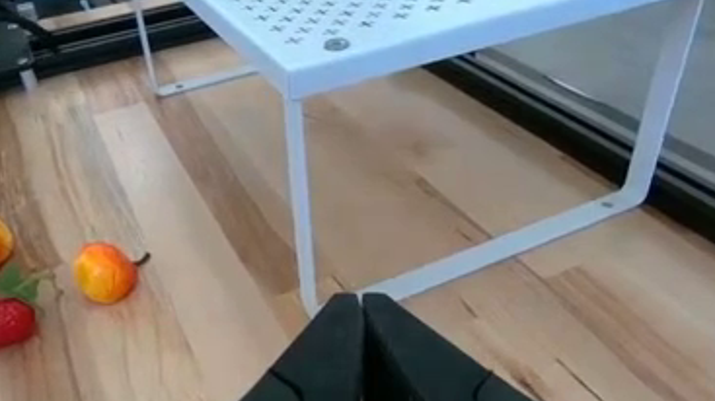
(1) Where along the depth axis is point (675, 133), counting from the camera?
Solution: roughly 2.22 meters
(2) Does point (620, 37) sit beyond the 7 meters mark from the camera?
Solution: no
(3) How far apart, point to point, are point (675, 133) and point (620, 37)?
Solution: roughly 0.79 meters
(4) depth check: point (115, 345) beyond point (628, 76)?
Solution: no
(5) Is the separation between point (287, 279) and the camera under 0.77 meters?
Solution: yes
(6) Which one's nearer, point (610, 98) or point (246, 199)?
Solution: point (246, 199)
